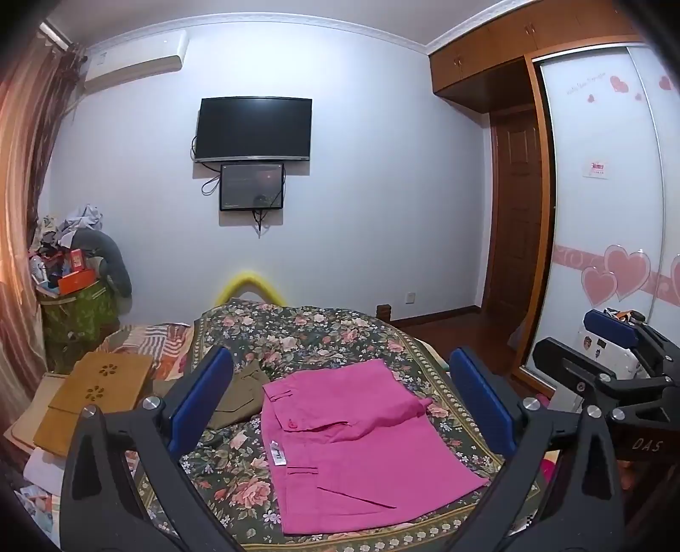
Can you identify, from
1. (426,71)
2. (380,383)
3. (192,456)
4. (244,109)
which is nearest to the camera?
(192,456)

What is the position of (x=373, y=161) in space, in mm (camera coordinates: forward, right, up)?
(1735, 225, 794)

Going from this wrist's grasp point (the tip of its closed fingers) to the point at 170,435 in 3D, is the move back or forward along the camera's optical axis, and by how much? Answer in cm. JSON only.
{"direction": "back", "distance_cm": 6.9}

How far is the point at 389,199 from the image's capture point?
184.4 centimetres

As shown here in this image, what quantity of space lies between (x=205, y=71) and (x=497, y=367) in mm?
2855

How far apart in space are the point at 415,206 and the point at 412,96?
938mm

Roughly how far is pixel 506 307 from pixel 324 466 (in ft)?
7.562

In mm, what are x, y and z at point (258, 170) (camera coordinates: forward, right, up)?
(1431, -503, 620)

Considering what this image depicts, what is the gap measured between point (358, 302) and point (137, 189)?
1.782 m

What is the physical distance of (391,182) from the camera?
1.817 meters

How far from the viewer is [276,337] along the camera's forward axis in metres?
0.816

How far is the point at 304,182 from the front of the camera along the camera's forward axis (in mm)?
1613

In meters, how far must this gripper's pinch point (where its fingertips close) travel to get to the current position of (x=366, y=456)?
0.367

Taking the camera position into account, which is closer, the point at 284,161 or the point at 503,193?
the point at 284,161

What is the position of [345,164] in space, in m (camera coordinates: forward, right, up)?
(1.674, 0.027, 0.745)

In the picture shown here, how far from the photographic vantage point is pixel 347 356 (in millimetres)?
717

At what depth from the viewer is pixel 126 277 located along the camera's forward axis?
1260 mm

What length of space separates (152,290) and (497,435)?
1.884 meters

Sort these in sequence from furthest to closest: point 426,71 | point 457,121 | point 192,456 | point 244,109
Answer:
point 457,121 → point 426,71 → point 244,109 → point 192,456

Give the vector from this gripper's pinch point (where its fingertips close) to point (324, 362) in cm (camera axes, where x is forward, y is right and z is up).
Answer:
(51.6, -4.3, -19.6)

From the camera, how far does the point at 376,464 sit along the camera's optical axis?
0.344 meters

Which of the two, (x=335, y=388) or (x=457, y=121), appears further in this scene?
(x=457, y=121)

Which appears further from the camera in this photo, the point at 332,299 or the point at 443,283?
the point at 443,283

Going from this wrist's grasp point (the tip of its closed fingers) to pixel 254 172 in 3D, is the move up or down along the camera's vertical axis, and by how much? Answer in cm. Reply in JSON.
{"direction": "up", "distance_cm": 64.3}

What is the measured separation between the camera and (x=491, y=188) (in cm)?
211.7

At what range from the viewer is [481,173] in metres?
2.109

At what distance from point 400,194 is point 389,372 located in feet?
5.046
